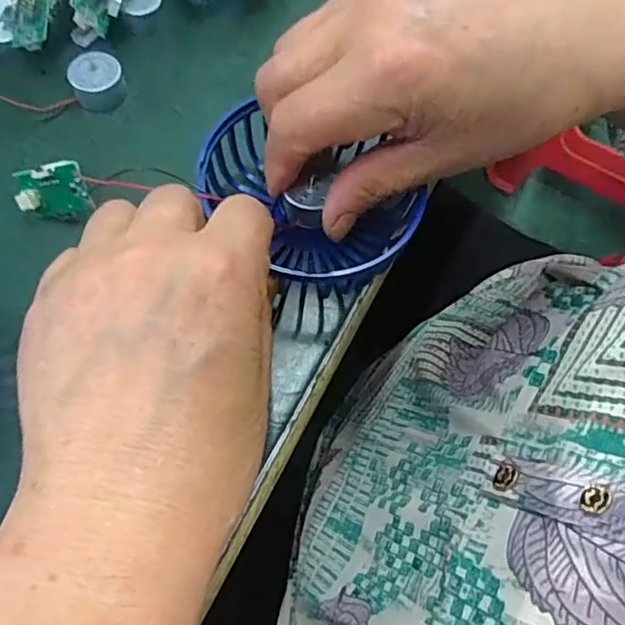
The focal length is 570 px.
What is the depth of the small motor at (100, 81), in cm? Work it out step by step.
Endpoints: (97, 50), (97, 112)
Physical size ≈ 2.9 cm
Size in the image = 112 - 50 = 62 px
Depth = focal length * physical size / size in the image = 570 * 2.9 / 62 = 26.7 cm
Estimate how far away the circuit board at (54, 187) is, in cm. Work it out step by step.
Endpoints: (14, 199), (92, 199)
Physical size ≈ 3.3 cm
Size in the image = 92 - 14 = 78 px
Depth = focal length * physical size / size in the image = 570 * 3.3 / 78 = 24.1 cm
